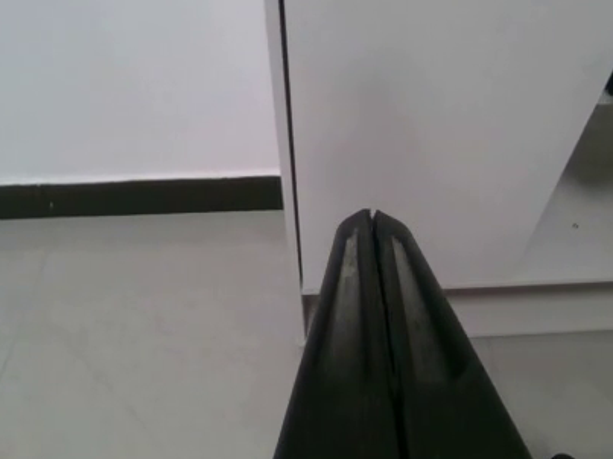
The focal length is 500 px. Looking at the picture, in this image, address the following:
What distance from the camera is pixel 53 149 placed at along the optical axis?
0.57m

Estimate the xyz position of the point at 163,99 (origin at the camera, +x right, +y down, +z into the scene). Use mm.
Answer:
(-149, -135, 527)

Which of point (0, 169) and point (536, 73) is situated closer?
point (536, 73)

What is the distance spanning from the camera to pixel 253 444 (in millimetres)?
469

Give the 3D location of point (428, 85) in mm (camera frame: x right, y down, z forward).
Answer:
(71, -84, 290)

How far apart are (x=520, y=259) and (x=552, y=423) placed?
174 mm

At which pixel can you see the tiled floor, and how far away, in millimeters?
[75, 367], 520 millimeters

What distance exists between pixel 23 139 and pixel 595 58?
1.807 feet

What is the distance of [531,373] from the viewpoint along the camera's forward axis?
1.672 feet

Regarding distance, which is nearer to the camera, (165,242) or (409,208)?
(409,208)

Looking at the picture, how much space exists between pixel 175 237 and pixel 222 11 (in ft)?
0.89

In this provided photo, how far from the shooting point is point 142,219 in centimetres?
62.9

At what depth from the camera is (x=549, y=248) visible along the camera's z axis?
466 mm

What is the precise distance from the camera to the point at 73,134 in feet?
1.82

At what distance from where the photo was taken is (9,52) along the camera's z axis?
0.49 metres

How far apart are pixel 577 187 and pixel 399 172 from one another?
27.8 centimetres

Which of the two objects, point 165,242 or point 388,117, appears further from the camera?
point 165,242

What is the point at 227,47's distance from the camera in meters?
0.49
